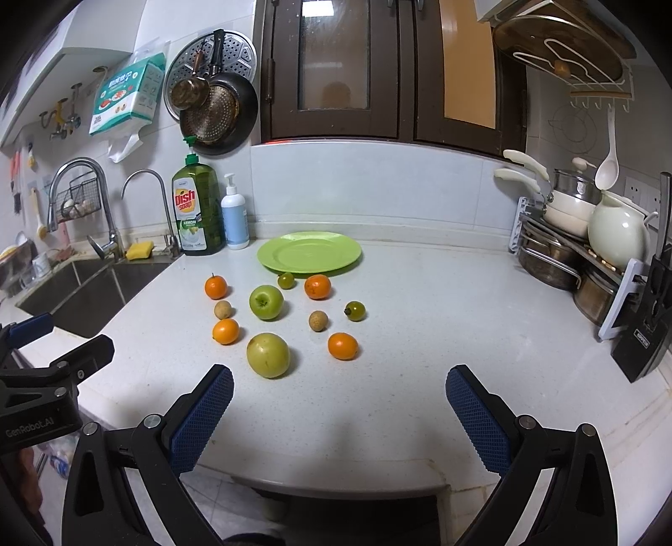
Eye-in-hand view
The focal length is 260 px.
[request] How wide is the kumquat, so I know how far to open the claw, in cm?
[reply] 3.7 cm
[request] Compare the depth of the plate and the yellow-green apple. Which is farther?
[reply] the plate
